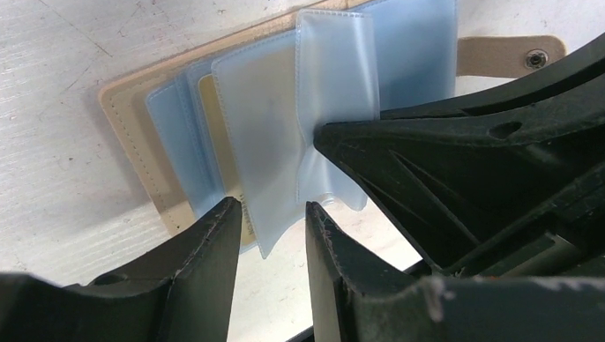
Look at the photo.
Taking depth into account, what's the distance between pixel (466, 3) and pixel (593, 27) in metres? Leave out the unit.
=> 0.149
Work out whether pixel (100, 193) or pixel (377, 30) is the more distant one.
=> pixel (377, 30)
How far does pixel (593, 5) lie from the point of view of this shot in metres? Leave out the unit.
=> 0.264
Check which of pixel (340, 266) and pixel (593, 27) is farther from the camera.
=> pixel (593, 27)
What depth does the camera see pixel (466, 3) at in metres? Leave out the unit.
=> 0.197
